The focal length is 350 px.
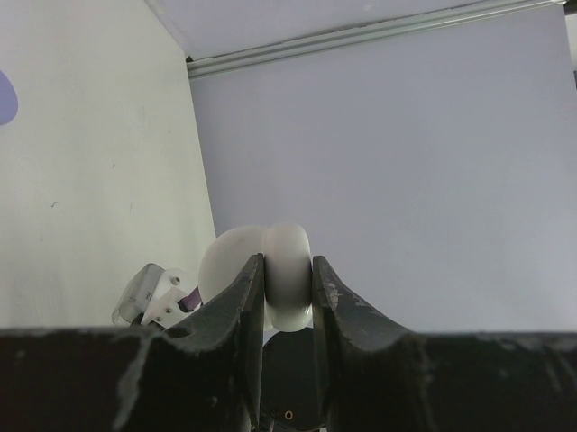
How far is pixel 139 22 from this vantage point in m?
0.594

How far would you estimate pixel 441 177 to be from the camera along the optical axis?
852mm

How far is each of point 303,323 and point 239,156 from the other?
77.7cm

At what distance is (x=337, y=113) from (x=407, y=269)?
1.372ft

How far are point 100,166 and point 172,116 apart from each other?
0.303 metres

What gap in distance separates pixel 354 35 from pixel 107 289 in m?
0.783

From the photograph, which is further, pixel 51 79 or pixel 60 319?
pixel 51 79

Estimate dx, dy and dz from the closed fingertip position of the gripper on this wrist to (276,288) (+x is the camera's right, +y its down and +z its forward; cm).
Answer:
(-0.4, 0.9, -1.5)

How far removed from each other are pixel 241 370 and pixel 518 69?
1027 mm

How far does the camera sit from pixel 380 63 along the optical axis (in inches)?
33.96

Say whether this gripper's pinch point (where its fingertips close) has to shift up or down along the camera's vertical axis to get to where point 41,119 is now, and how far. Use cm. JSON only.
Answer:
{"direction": "up", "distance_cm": 10.9}

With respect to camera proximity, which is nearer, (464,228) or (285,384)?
(285,384)

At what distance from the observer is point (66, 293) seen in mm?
317

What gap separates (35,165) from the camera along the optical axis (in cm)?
30.8

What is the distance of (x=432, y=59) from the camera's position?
85.6cm

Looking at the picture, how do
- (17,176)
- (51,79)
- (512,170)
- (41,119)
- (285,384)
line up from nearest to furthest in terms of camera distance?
1. (285,384)
2. (17,176)
3. (41,119)
4. (51,79)
5. (512,170)

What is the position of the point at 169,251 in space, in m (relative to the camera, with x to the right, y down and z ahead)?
(-0.195, 0.057, 0.549)

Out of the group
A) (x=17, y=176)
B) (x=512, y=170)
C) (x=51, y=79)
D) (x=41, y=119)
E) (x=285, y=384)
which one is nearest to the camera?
(x=285, y=384)

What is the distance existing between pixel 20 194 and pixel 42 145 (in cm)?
6.0

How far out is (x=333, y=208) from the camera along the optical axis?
0.866 meters

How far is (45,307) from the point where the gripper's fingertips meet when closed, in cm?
25.6

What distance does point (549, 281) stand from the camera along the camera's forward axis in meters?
0.835

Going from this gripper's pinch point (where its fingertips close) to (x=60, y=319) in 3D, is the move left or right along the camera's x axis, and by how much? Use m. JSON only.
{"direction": "left", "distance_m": 0.202}

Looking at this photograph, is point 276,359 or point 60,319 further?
point 60,319

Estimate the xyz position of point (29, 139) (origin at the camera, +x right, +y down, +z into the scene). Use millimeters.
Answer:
(-233, -67, 306)

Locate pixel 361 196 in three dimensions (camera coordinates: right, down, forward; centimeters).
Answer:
(16.4, -4.6, 86.2)

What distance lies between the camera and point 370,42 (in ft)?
2.837
